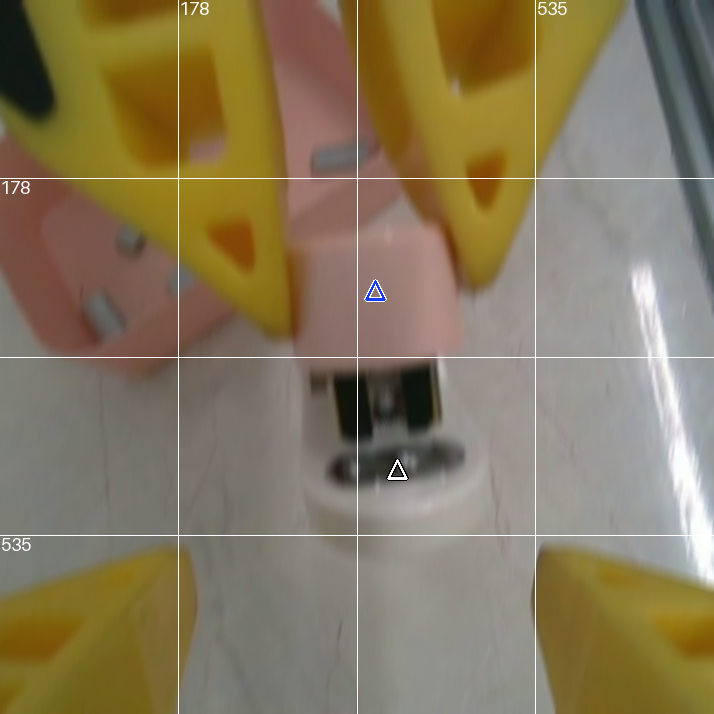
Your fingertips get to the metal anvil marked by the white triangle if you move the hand 0.2 inches to the right, 1.0 inches up and 0.2 inches back.
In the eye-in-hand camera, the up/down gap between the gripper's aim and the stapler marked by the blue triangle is 2.0 inches up.
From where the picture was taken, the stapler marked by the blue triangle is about 2.6 inches away.
